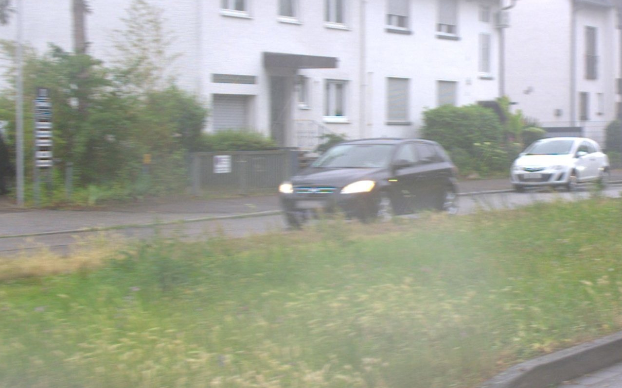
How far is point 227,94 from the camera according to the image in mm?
43746

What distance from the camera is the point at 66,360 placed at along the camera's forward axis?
887cm

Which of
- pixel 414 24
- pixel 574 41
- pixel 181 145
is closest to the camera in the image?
pixel 181 145

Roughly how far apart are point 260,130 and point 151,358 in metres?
32.8

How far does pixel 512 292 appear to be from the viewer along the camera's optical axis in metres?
12.1

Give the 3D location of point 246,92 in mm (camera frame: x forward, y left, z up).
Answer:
(44718, 1722, 2699)

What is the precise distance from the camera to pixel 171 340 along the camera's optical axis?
10.1m

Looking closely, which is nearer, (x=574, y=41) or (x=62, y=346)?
(x=62, y=346)

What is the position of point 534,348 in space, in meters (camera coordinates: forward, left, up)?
(10.02, -1.34, -0.93)

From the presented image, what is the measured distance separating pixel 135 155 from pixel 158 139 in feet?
1.96

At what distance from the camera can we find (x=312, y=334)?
30.4 ft

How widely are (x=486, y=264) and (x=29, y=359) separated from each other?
5.14m

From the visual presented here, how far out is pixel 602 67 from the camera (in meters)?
68.9

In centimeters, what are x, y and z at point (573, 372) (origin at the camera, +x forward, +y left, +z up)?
(941, -148, -100)

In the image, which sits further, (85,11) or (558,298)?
(85,11)

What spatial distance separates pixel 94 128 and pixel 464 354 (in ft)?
88.1

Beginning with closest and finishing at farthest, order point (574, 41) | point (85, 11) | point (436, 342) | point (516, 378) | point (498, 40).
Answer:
point (516, 378)
point (436, 342)
point (85, 11)
point (498, 40)
point (574, 41)

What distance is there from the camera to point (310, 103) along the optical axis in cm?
4716

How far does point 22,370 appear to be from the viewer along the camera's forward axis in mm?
8963

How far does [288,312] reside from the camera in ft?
33.9

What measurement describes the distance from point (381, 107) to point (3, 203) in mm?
18828

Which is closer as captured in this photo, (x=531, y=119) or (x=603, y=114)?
(x=531, y=119)

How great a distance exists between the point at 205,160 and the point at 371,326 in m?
27.3
